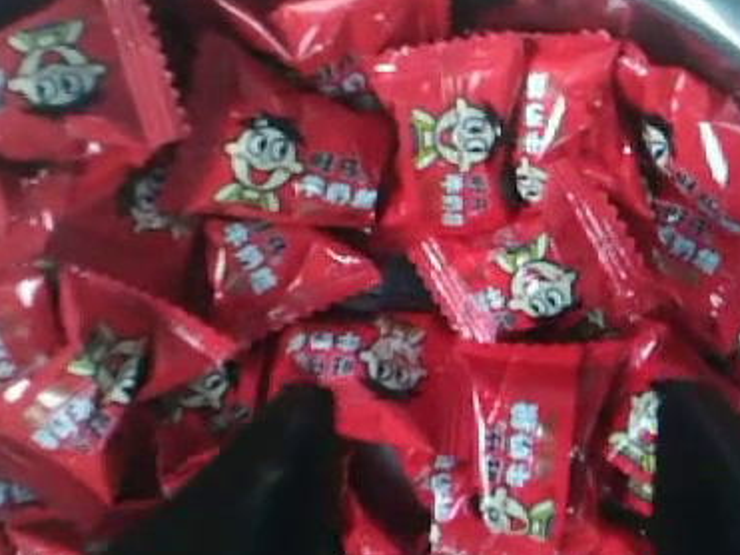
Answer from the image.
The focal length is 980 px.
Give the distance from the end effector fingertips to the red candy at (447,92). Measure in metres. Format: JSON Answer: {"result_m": 0.069}
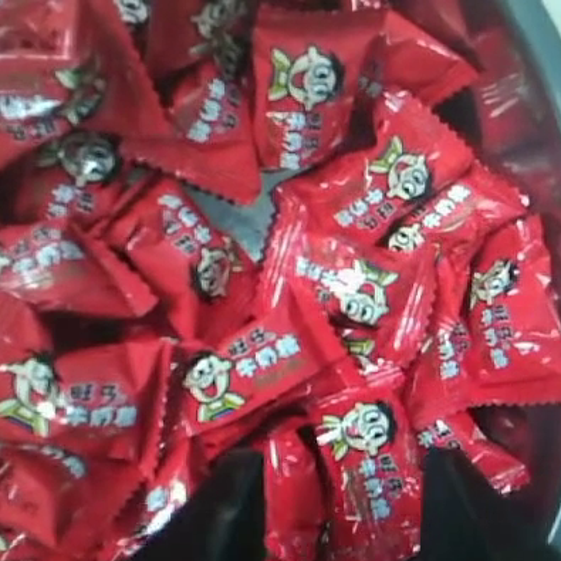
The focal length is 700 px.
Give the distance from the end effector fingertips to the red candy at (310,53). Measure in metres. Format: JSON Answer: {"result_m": 0.089}
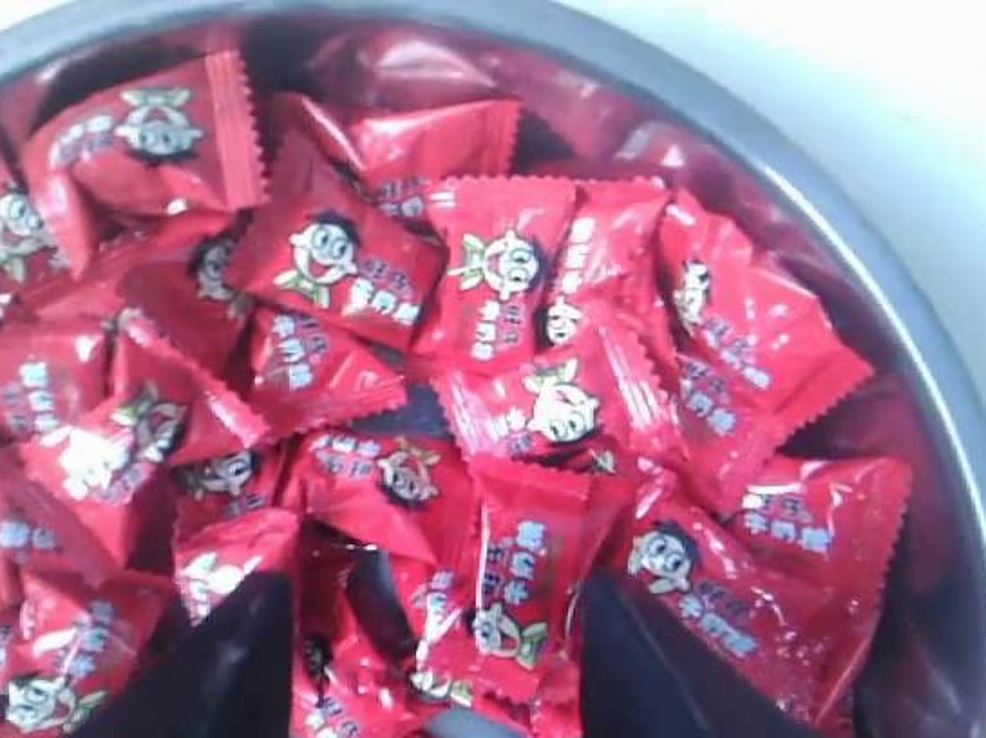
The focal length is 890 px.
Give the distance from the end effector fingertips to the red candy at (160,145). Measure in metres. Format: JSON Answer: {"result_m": 0.089}
